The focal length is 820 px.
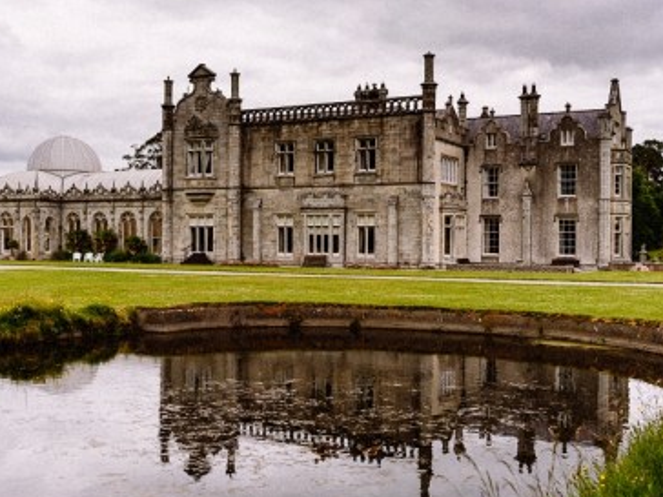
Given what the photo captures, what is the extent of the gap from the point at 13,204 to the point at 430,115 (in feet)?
108

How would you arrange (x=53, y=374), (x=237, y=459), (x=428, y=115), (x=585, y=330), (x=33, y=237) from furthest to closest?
(x=33, y=237)
(x=428, y=115)
(x=585, y=330)
(x=53, y=374)
(x=237, y=459)

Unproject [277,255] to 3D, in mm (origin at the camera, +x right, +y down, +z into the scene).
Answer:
(-3094, 415, 47211)

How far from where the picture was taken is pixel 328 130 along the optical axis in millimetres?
45667

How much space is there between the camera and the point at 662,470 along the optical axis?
698 centimetres

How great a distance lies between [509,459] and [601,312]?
38.7ft

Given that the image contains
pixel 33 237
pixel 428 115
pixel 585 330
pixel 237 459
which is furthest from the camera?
pixel 33 237

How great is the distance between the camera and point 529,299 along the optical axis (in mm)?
24248

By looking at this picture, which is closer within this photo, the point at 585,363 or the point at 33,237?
the point at 585,363

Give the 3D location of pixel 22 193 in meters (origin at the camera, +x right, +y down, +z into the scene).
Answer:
(-22.21, -3.94, 59.04)

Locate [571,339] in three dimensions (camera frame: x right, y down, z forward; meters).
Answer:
(5.90, 2.24, 20.12)

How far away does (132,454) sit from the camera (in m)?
10.9

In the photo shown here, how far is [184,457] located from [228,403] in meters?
3.15

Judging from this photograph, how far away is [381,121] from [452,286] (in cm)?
1711

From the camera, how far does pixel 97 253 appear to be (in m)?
55.7

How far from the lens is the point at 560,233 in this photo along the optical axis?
46.1m

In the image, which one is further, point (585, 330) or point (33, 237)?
point (33, 237)

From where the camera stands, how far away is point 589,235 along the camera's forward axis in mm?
45278

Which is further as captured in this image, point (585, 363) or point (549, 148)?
point (549, 148)

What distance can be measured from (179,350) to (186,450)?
28.9ft

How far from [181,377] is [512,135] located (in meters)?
35.5

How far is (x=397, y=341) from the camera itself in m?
21.0

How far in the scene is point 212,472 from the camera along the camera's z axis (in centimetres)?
1007
